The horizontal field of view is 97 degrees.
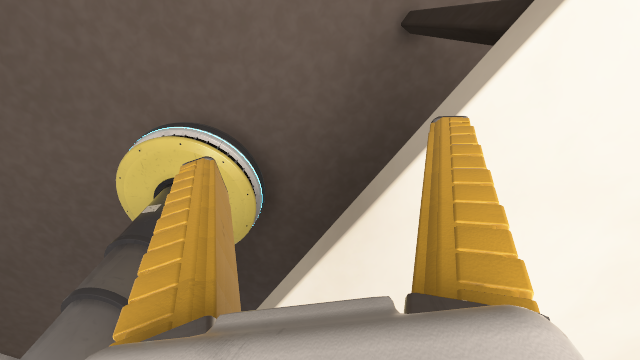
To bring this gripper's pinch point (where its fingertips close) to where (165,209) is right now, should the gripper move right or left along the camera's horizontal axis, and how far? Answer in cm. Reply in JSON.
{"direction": "left", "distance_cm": 6.4}

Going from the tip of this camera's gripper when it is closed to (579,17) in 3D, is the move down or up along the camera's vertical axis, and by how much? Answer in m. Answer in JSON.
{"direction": "up", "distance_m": 0.125}

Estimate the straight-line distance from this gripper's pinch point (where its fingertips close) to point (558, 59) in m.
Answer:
0.251

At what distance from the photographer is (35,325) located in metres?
1.690

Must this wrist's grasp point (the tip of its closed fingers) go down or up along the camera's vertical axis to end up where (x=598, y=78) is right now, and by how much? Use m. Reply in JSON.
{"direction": "up", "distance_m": 0.082}

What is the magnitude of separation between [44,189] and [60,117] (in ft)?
1.250

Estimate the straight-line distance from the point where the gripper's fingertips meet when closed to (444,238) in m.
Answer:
0.102

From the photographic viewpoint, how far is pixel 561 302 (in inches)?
16.41

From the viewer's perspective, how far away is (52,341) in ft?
1.527

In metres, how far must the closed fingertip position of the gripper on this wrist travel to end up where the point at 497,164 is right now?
0.238

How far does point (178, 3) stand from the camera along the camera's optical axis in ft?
2.889

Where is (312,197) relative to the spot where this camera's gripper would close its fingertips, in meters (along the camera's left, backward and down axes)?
(0.034, -1.055, 0.088)

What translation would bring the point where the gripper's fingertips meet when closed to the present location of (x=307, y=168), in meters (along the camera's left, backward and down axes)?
(0.052, -0.987, -0.034)

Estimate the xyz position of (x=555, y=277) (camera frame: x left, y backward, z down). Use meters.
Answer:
(-0.325, -0.392, 0.134)

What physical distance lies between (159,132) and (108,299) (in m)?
0.498

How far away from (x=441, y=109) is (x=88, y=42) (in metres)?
1.156

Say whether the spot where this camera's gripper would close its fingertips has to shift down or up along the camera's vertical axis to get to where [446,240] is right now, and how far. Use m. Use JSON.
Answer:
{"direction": "down", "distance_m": 0.028}

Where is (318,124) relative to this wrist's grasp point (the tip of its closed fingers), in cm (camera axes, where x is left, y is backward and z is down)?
(0.7, -89.6, -19.5)

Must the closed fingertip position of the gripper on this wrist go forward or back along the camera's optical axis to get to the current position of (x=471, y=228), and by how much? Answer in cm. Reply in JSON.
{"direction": "back", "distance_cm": 9.3}

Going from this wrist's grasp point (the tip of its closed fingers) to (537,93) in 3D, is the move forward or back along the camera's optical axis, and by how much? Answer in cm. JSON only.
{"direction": "forward", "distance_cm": 10.4}
